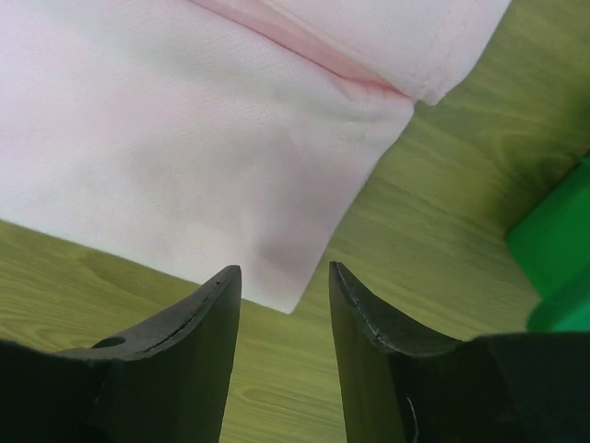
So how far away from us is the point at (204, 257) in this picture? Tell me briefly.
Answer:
18.6 cm.
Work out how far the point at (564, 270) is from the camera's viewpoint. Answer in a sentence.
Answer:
It's roughly 13.8 cm from the lens.
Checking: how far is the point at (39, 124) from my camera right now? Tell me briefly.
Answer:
14.8 cm or so.
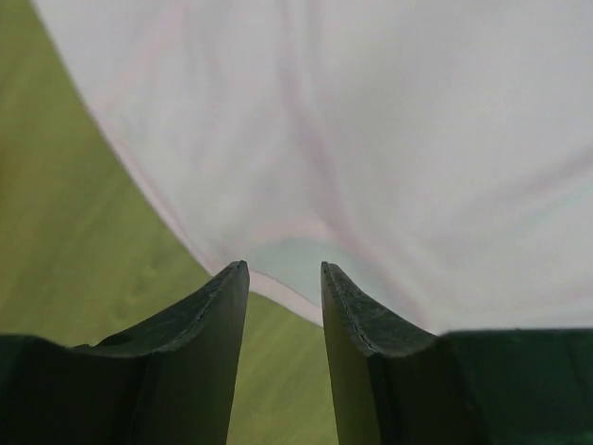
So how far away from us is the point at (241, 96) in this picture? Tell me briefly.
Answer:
24.7 cm.
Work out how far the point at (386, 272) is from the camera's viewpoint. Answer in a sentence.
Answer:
It's roughly 26.8 cm from the lens.
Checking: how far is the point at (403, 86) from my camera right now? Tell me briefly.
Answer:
24.3 cm or so.
